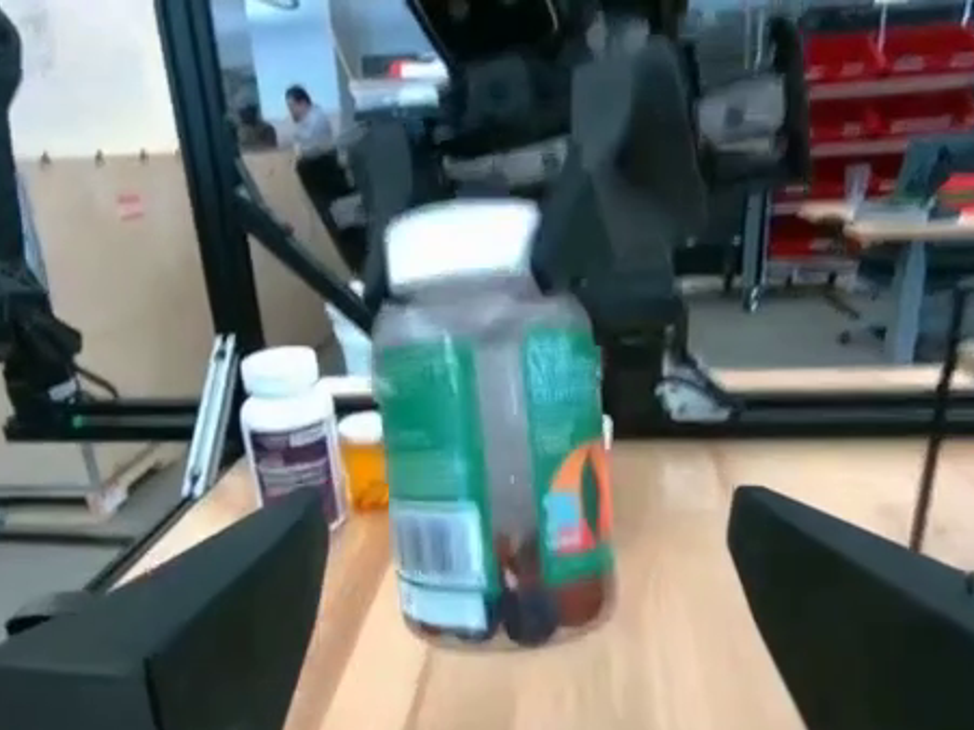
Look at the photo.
If you rotated this photo by 180 degrees, would the white bottle at [288, 409] be the higher of the two, compared with the white cap at [454, 238]?
Answer:
yes
Treating the picture as a map oriented with south at the top, which is further south: the white cap at [454, 238] or the white bottle at [288, 409]?
Answer:
the white cap
Turn the picture a quarter turn clockwise: would the white cap at [454, 238] be above or below the white bottle at [288, 409]?
Answer:
below
If the white cap at [454, 238] and the white bottle at [288, 409] swapped places, would the white cap at [454, 238] end up farther from the camera than it is now?
Answer:
yes
Is the strip of image to the left of the white bottle at [288, 409] narrower than the strip to its right?
Answer:
yes
